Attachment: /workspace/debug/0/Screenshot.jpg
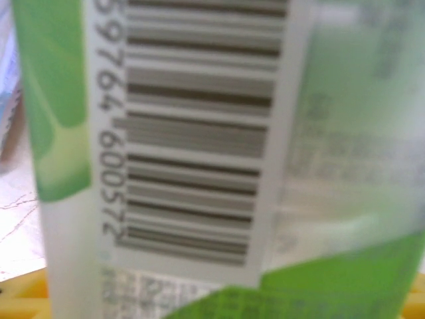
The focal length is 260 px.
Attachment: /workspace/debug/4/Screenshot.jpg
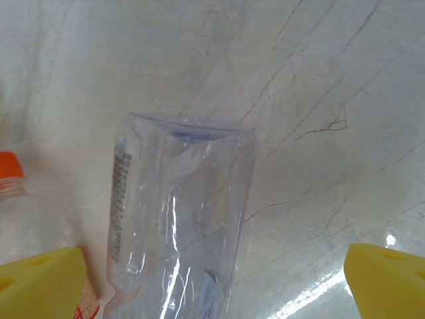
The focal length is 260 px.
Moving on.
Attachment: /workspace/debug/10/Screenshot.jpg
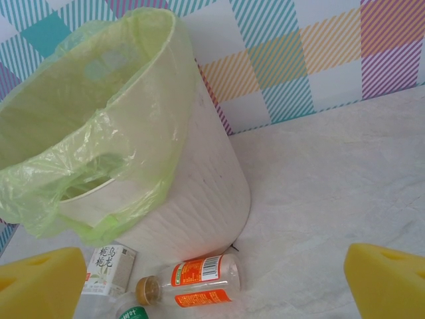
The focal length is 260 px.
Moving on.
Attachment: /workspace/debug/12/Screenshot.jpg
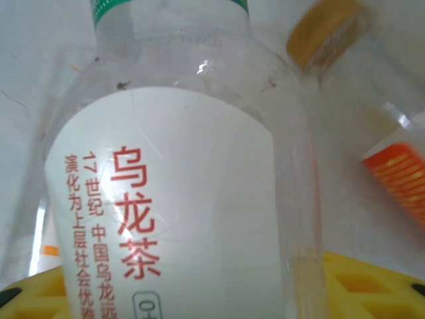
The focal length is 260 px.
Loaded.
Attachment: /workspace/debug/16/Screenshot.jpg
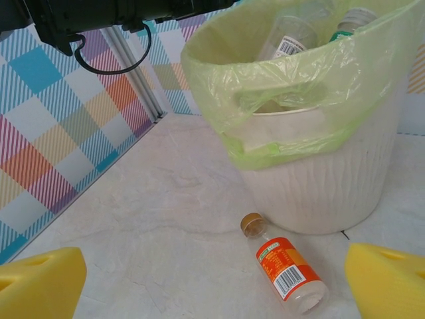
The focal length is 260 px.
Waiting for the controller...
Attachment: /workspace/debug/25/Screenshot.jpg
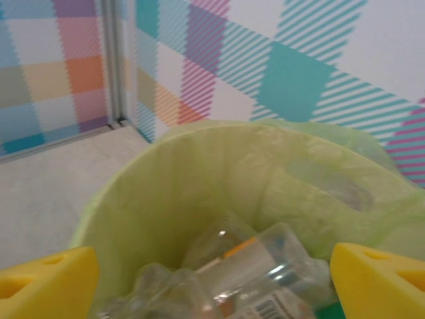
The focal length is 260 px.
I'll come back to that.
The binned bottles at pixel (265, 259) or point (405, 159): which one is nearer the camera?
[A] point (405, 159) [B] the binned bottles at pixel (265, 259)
[B] the binned bottles at pixel (265, 259)
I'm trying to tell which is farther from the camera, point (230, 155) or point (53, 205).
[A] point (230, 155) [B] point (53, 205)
[B] point (53, 205)
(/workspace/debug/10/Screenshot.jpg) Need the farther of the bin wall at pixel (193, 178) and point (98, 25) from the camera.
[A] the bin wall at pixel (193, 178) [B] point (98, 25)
[B] point (98, 25)
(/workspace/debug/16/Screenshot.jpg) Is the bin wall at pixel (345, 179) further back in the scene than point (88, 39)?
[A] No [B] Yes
[A] No
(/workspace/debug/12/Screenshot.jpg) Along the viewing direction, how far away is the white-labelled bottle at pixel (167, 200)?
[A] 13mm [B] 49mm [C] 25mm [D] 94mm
[B] 49mm
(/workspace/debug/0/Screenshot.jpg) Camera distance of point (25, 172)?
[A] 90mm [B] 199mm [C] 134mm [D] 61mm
[A] 90mm
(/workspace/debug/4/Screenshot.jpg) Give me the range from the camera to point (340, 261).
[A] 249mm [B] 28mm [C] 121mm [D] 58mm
[C] 121mm
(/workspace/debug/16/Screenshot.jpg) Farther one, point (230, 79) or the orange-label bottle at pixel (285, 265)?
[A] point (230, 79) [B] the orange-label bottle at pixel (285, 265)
[B] the orange-label bottle at pixel (285, 265)
